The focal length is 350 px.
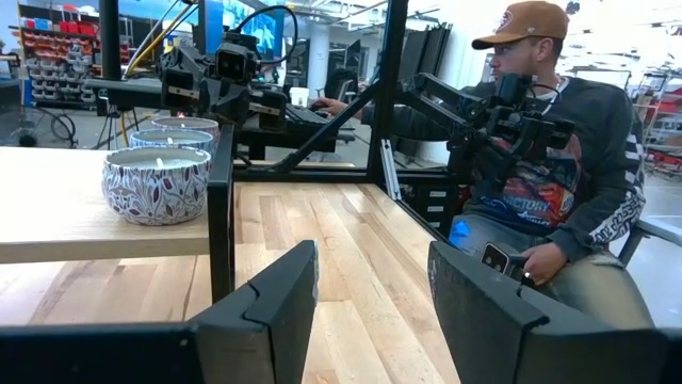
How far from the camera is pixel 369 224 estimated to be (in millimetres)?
598

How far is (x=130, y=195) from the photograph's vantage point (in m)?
0.195

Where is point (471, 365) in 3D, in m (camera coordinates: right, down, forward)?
(0.029, 0.039, 0.078)

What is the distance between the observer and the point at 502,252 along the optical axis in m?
0.433

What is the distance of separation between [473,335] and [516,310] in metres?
0.016

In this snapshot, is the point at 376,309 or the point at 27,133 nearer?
the point at 376,309

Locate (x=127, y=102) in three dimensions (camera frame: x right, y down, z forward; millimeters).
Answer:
(-630, -268, 994)

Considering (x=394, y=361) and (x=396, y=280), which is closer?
(x=394, y=361)

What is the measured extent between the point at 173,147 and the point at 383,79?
1.932 ft

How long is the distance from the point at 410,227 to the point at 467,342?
0.532 meters

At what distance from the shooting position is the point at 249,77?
1.761 feet

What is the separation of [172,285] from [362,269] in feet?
0.757

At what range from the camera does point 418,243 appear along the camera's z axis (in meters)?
0.548

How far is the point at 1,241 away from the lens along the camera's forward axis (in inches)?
6.76

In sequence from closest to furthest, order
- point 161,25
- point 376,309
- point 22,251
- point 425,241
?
point 22,251, point 376,309, point 425,241, point 161,25

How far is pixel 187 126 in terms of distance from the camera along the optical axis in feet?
1.062

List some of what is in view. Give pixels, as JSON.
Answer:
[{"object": "seated person", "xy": [554, 182]}]

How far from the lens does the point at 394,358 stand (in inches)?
12.68
